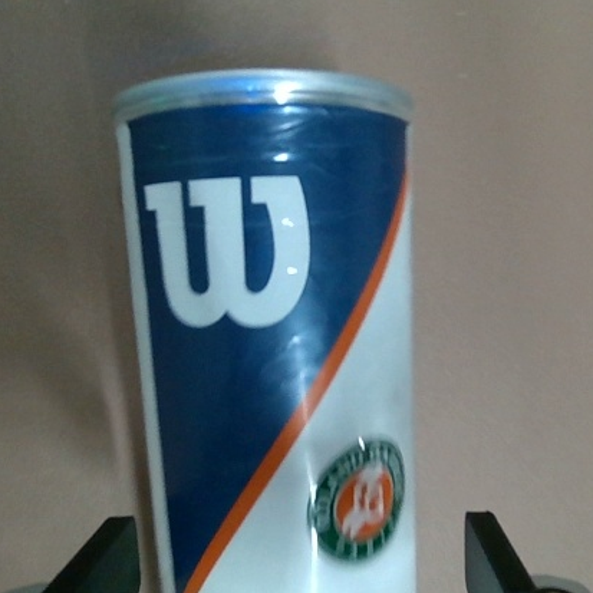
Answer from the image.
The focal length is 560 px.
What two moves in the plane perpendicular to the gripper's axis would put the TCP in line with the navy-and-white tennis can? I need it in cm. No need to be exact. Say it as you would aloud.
left by zero centimetres, up by nine centimetres
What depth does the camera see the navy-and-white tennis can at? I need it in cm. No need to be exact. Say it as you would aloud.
eleven centimetres
